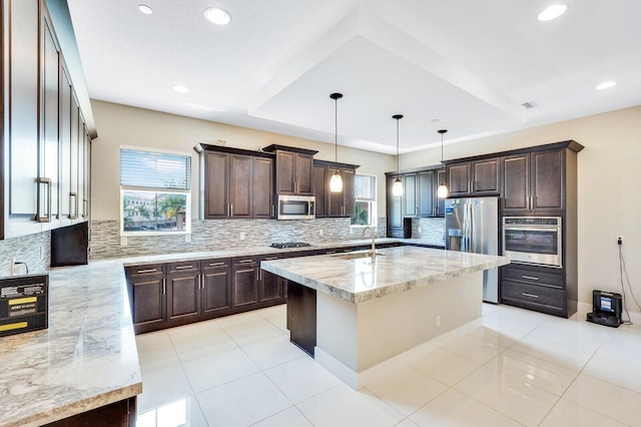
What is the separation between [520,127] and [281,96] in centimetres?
430

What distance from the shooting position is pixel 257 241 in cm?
509

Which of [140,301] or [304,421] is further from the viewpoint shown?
[140,301]

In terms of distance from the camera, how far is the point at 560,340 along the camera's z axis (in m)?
3.44

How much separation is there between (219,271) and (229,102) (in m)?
2.28

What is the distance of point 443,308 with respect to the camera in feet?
11.0

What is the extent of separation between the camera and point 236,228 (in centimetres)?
488

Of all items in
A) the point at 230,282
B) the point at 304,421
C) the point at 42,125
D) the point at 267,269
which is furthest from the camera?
the point at 230,282

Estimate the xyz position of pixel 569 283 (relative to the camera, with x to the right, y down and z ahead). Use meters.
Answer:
(3.59, 1.00, 4.24)

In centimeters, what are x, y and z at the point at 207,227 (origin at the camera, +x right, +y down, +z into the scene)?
(-176, 21, 459)

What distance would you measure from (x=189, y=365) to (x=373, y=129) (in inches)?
152

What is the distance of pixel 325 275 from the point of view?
252 cm

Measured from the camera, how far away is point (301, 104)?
11.0 feet

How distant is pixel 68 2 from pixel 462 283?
14.7 feet

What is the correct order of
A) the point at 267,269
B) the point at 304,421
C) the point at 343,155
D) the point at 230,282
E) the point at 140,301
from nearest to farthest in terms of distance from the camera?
1. the point at 304,421
2. the point at 267,269
3. the point at 140,301
4. the point at 230,282
5. the point at 343,155

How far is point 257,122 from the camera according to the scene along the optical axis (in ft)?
15.5

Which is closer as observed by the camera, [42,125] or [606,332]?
[42,125]

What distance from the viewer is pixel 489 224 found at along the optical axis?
4.87 meters

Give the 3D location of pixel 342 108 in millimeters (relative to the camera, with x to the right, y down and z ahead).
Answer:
(262, -1273, 3576)

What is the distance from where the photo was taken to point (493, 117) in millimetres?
3928

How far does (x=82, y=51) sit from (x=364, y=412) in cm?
385

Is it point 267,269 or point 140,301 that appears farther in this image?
point 140,301

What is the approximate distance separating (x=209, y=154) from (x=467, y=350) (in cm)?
415
